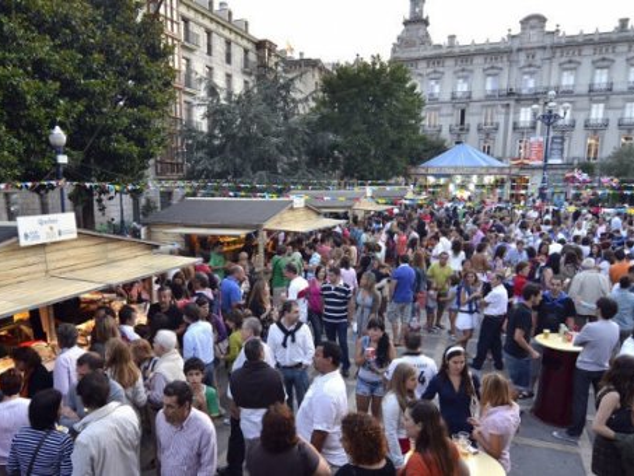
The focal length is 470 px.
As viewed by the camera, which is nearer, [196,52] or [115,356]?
[115,356]

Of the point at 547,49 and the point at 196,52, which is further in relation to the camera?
the point at 547,49

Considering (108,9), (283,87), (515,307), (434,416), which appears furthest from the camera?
(283,87)

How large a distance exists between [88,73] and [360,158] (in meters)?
22.3

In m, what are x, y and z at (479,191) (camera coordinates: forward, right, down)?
(41.45, 13.78, -4.02)

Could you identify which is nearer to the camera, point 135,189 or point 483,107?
point 135,189

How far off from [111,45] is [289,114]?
13.8 m

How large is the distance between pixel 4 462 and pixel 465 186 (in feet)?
111

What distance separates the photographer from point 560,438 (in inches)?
244

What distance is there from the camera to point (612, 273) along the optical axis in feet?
31.3

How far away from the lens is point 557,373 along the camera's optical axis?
6.44 meters

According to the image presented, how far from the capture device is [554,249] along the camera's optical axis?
38.0 feet

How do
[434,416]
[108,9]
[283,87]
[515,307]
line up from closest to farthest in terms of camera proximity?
[434,416], [515,307], [108,9], [283,87]

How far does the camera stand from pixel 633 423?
4.05m

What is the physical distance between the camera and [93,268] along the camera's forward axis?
835 cm

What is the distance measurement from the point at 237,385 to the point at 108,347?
1.43m

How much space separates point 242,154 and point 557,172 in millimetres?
37342

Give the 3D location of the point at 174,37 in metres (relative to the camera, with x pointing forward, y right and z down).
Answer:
(26.91, -8.44, -11.83)

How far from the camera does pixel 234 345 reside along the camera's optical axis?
6099 mm

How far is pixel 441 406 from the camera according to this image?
4.38 meters

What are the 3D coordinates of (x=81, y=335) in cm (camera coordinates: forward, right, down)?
(808, -424, 175)

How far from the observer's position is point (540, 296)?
23.0 feet

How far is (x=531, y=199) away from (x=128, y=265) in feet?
120
